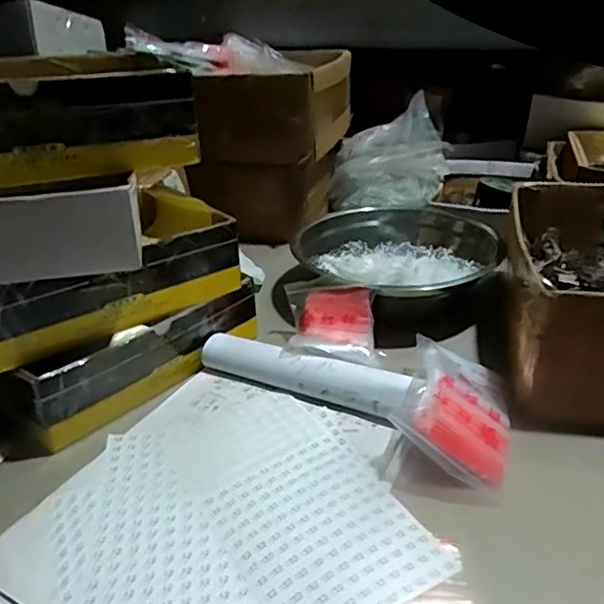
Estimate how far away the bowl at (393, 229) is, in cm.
72.9
